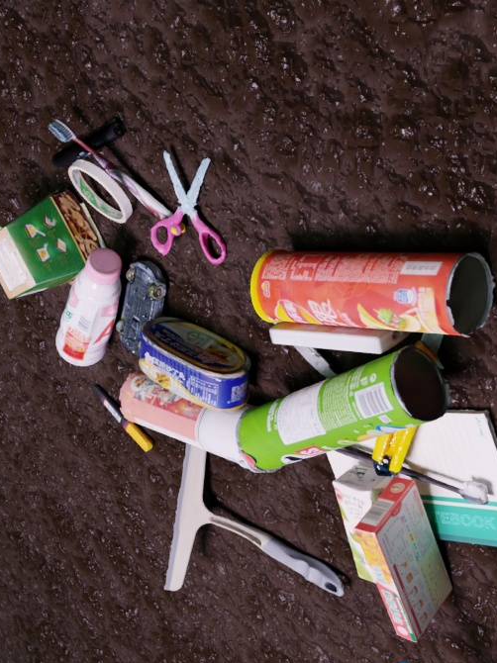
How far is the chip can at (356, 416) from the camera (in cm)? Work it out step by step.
Opposite edges: (238, 445), (443, 377)
Actual size across the view ≈ 20.6 cm
Size in pixels = √((443 − 238)² + (445 − 377)²) = 216 px
Focal length ≈ 910 px
Distance from the camera = focal length × actual size ÷ size in pixels = 910 × 20.6 ÷ 216 = 86.8 cm
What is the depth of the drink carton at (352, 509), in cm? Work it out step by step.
Opposite edges: (377, 474), (358, 576)
Actual size across the view ≈ 10.7 cm
Size in pixels = √((377 − 358)² + (576 − 474)²) = 104 px
Distance from the camera = focal length × actual size ÷ size in pixels = 910 × 10.7 ÷ 104 = 93.6 cm
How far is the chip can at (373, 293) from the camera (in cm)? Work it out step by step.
Opposite edges: (250, 291), (493, 294)
Actual size across the view ≈ 21.6 cm
Size in pixels = √((493 − 250)² + (294 − 291)²) = 243 px
Distance from the camera = focal length × actual size ÷ size in pixels = 910 × 21.6 ÷ 243 = 80.9 cm
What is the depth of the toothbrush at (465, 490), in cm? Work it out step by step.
Opposite edges: (336, 451), (489, 495)
Actual size across the view ≈ 15.7 cm
Size in pixels = √((489 − 336)² + (495 − 451)²) = 159 px
Distance from the camera = focal length × actual size ÷ size in pixels = 910 × 15.7 ÷ 159 = 89.9 cm
